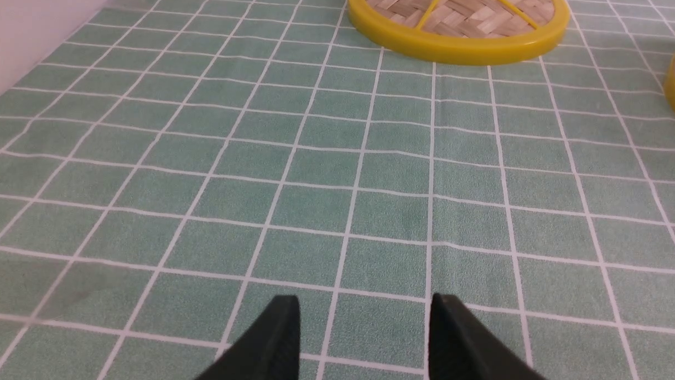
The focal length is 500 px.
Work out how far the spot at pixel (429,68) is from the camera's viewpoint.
43.4 cm
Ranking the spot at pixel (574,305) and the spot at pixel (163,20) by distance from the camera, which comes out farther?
the spot at pixel (163,20)
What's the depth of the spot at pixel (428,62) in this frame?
44.1 cm
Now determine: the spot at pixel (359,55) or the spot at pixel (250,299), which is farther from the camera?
the spot at pixel (359,55)
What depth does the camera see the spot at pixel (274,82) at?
41.0 cm
